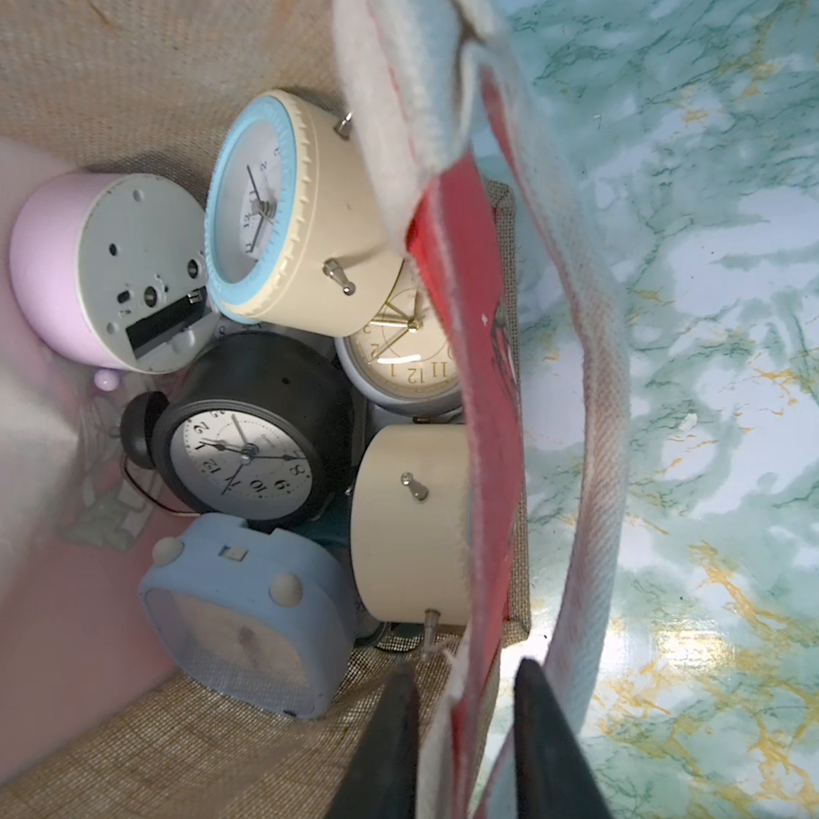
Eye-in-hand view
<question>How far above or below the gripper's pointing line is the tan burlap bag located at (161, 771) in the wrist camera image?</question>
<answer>Down: 13.4 centimetres</answer>
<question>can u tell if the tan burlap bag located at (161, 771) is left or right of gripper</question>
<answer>Left</answer>
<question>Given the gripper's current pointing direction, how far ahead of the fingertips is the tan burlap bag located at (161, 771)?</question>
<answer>6.3 centimetres</answer>
